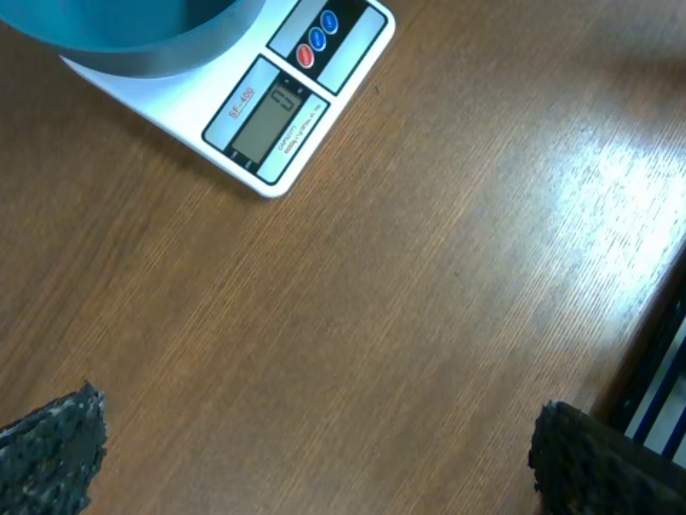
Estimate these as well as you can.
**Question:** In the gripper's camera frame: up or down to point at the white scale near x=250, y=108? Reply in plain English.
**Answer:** I'd say up.

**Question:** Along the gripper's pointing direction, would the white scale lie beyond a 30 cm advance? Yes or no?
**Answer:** No.

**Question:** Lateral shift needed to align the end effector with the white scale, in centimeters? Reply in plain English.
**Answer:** About 4.8 cm left.

